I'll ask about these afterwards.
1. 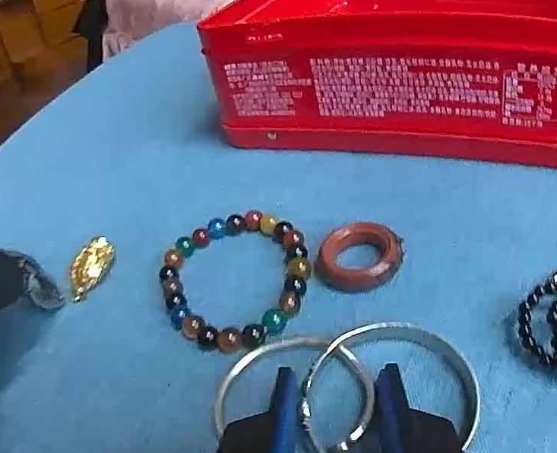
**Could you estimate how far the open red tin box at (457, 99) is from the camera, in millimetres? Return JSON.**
{"estimate_mm": 173}

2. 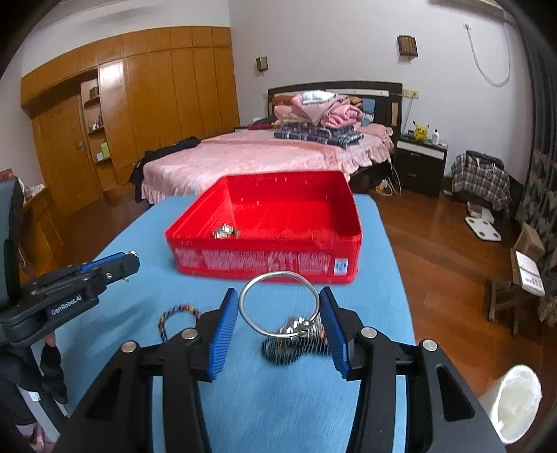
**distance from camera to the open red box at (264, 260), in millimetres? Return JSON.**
{"estimate_mm": 236}

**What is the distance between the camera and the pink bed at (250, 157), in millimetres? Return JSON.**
{"estimate_mm": 1017}

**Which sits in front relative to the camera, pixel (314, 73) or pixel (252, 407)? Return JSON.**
{"estimate": "pixel (252, 407)"}

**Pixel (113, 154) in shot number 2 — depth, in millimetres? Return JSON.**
{"estimate_mm": 2115}

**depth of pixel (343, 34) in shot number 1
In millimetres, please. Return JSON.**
{"estimate_mm": 175}

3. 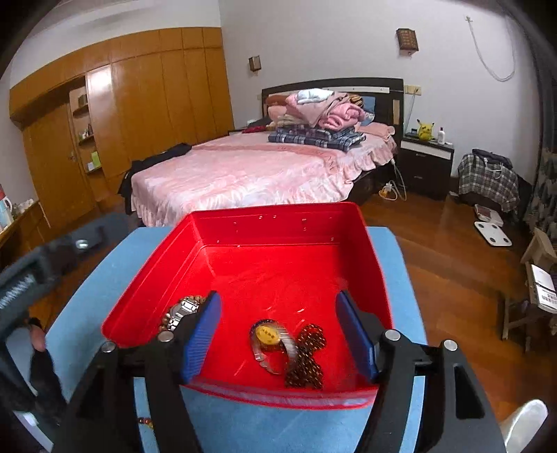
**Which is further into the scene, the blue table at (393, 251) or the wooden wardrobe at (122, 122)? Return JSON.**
{"estimate": "wooden wardrobe"}

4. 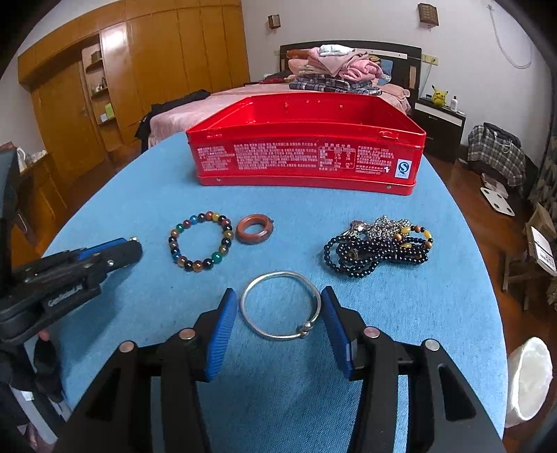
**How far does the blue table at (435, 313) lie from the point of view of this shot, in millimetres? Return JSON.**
{"estimate_mm": 102}

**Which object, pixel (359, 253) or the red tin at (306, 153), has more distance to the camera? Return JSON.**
{"estimate": "red tin at (306, 153)"}

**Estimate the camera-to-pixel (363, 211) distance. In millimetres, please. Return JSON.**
{"estimate_mm": 175}

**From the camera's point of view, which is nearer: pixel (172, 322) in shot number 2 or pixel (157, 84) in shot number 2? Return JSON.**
{"estimate": "pixel (172, 322) in shot number 2"}

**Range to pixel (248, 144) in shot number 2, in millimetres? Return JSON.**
{"estimate_mm": 1398}

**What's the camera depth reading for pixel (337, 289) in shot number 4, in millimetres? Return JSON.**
{"estimate_mm": 126}

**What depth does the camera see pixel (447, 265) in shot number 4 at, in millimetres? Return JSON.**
{"estimate_mm": 124}

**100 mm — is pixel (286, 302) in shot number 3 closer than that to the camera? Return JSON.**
{"estimate": false}

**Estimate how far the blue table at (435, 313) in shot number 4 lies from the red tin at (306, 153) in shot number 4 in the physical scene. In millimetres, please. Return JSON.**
{"estimate_mm": 163}

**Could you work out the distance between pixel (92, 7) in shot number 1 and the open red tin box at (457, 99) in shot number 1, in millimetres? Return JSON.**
{"estimate_mm": 1860}

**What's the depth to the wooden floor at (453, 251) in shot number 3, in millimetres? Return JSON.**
{"estimate_mm": 920}

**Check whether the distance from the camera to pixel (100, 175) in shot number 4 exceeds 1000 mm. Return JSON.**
{"estimate": true}

